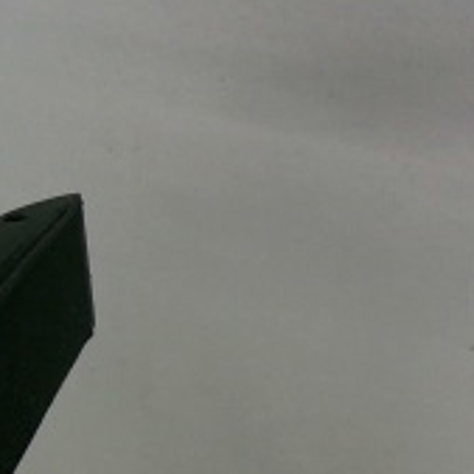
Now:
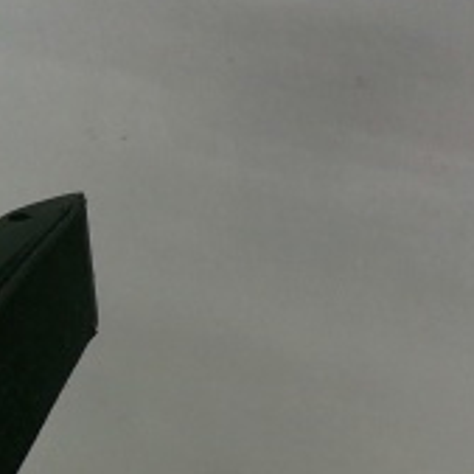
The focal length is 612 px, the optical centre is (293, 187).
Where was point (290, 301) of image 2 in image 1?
[281, 287]
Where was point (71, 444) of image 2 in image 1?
[96, 423]
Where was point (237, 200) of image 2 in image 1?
[232, 199]
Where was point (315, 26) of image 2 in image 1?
[292, 48]
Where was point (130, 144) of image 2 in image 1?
[141, 154]
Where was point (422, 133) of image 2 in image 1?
[386, 136]
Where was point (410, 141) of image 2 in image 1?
[377, 143]
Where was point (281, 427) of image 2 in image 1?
[278, 403]
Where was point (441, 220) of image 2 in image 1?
[407, 211]
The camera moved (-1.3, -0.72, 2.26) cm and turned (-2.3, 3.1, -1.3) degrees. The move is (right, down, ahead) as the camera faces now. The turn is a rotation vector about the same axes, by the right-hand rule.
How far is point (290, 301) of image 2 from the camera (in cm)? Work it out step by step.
In image 1: (281, 287)
Lens distortion: small
Corrected for the turn = (281, 287) rotated by (2.3, -3.1, 1.3) degrees = (246, 261)
Disparity in x = 246 − 290 = -44 px
Pixels from centre = 246 − 293 = -47 px
Depth = (focal length × move right − pixels from centre × move ahead) / disparity = (612 × (-1.3) − (-47) × 2.26) / (-44) = (-795.6 − (-106.22)) / (-44) = -689.38 / (-44) = 15.7 cm
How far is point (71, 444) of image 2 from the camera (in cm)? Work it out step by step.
In image 1: (96, 423)
Lens distortion: small
Corrected for the turn = (96, 423) rotated by (2.3, -3.1, 1.3) degrees = (57, 395)
Disparity in y = 395 − 444 = -49 px
Pixels from centre = 395 − 187 = 208 px
Depth = (focal length × move down − pixels from centre × move ahead) / disparity = (612 × (-0.72) − 208 × 2.26) / (-49) = (-440.64 − 470.08) / (-49) = -910.72 / (-49) = 18.6 cm
